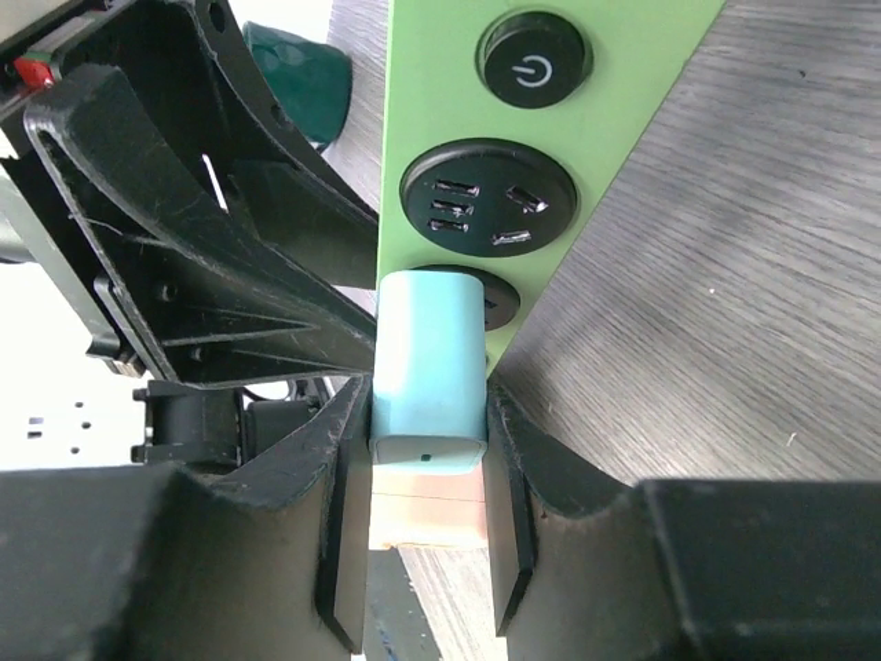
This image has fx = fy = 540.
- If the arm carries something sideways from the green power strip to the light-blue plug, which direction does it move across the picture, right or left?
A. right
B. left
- B. left
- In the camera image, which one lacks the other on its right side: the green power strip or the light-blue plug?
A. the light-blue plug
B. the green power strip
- B. the green power strip
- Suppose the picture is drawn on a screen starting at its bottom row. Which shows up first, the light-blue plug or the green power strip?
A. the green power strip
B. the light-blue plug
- B. the light-blue plug
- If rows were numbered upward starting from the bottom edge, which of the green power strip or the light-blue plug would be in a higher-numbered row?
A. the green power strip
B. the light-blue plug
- A. the green power strip
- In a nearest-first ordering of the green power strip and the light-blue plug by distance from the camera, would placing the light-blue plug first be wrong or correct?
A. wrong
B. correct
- A. wrong
